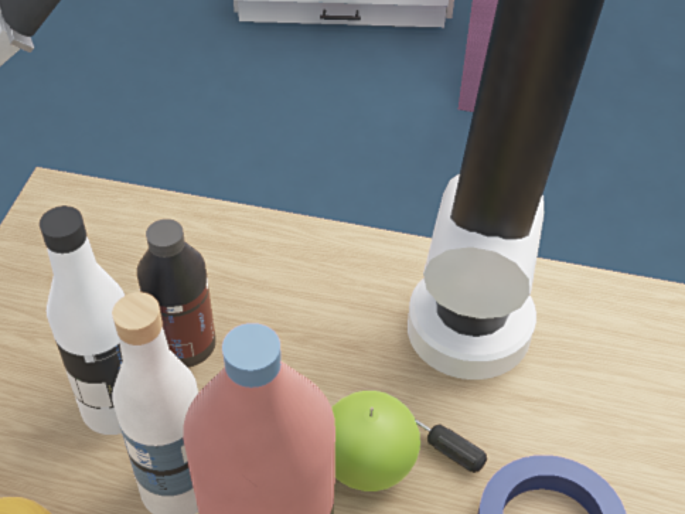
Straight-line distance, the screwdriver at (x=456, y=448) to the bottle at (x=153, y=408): 26.5 cm.
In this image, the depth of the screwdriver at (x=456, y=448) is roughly 80.9 cm.
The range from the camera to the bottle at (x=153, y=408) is 67.1 cm.
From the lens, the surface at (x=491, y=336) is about 86.6 cm away.
